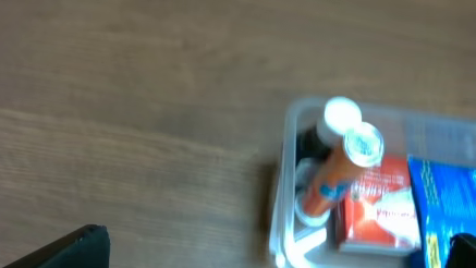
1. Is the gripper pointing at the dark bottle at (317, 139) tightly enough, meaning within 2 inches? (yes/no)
No
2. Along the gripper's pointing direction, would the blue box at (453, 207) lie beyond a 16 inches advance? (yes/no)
No
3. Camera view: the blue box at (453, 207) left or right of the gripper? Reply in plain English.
Right for the blue box at (453, 207).
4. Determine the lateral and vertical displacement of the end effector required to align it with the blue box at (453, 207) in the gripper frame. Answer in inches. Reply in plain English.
Move 6.6 inches right and 5.8 inches down.
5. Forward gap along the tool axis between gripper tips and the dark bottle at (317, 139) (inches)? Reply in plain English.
6.8 inches ahead.
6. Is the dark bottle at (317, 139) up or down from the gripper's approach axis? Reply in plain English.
It's down in the gripper's frame.
